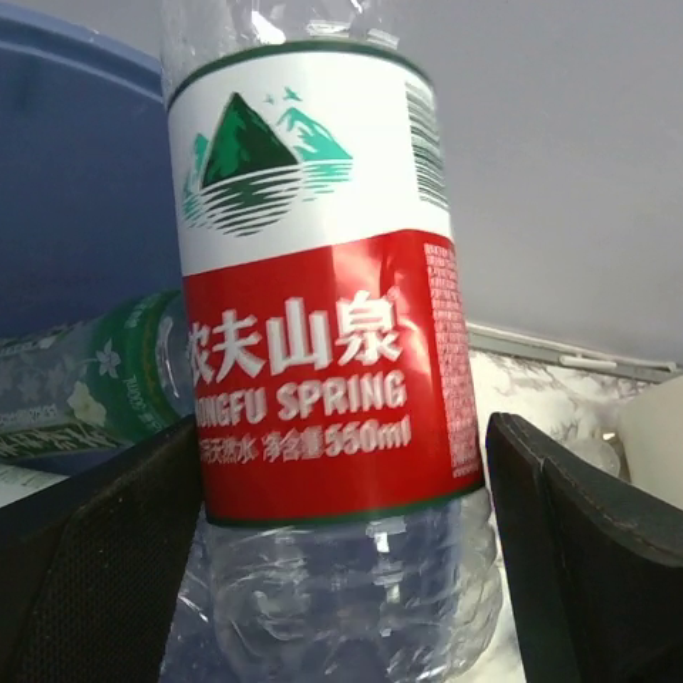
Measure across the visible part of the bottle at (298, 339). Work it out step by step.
Actual size ≈ 5.4 cm
Edge pixels: (190, 350), (462, 323)
Size in the image = √((462 − 190)² + (350 − 323)²) = 273 px
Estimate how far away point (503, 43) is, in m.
0.349
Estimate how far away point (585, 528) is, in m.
0.084
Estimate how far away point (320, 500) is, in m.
0.108
